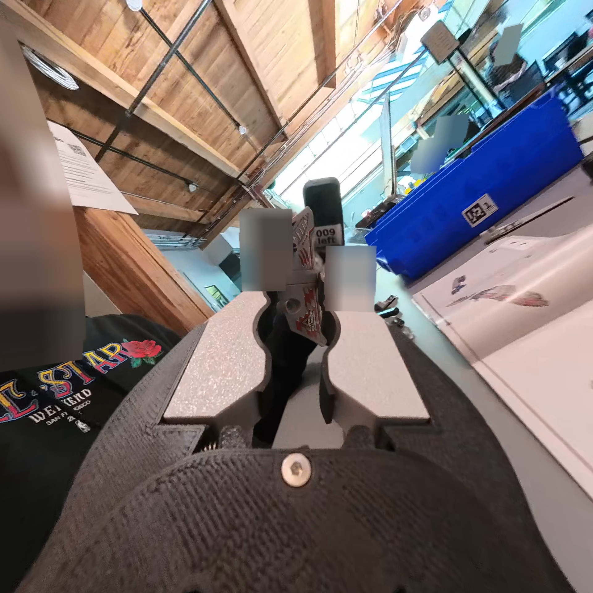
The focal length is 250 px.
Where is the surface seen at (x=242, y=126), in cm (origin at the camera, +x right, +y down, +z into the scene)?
(-83.6, -263.6, 385.7)

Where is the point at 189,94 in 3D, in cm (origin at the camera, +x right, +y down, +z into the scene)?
(-129.0, -243.7, 300.0)

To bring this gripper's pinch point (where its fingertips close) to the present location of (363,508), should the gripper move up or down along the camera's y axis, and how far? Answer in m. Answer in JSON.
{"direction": "down", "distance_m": 0.052}

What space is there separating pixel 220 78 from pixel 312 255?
13.572 feet

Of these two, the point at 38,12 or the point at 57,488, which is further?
the point at 38,12

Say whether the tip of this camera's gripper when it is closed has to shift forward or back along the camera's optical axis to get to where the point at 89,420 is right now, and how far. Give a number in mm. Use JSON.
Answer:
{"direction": "forward", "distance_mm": 102}

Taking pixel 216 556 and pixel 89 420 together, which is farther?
pixel 89 420

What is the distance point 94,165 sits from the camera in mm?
964

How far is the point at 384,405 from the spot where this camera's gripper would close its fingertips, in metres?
0.10

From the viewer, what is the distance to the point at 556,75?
139.72 inches

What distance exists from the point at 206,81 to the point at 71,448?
13.173 ft

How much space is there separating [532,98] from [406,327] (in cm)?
356.7

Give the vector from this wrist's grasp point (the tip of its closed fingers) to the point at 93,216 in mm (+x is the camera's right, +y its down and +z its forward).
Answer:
(-650, -241, 642)

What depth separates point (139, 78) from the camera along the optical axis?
97.72 inches

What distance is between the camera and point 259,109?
4013 millimetres

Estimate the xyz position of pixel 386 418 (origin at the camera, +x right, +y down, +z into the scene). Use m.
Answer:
(0.023, 0.031, 0.063)

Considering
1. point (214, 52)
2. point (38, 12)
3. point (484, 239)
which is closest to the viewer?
point (484, 239)

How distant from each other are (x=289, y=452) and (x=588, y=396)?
0.14 m

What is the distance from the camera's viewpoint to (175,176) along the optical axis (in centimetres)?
387.8

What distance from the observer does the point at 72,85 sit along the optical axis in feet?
5.92

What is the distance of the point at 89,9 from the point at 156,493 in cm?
325.8

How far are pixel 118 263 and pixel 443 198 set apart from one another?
0.90 meters

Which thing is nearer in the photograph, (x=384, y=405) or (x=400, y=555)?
(x=400, y=555)

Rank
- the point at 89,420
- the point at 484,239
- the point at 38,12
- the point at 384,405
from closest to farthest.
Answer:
the point at 384,405
the point at 89,420
the point at 484,239
the point at 38,12

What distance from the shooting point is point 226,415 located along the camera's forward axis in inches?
2.52

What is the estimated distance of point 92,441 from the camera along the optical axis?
9.61 inches

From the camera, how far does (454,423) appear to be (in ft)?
0.20
